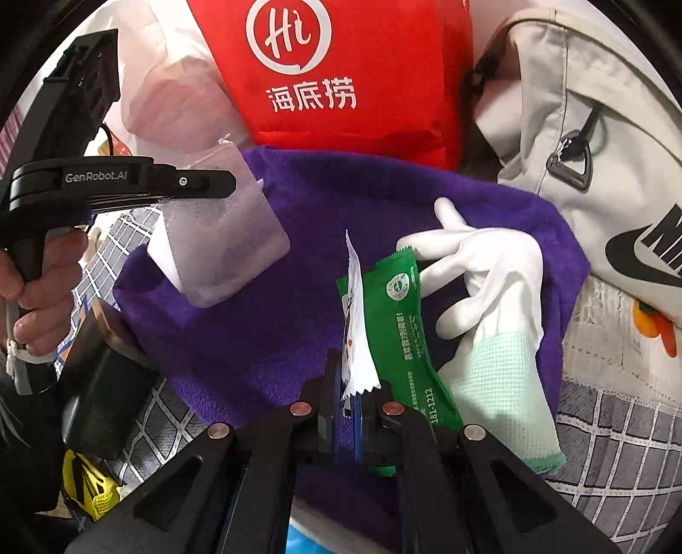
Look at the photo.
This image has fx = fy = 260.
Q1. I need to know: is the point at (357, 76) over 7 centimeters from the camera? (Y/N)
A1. Y.

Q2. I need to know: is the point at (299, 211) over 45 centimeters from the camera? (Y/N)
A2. N.

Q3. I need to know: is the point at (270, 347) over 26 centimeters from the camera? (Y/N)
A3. N.

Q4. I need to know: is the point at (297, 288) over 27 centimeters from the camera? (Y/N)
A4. N.

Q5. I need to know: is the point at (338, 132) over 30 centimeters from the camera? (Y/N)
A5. N.

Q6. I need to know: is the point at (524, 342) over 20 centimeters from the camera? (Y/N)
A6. N.

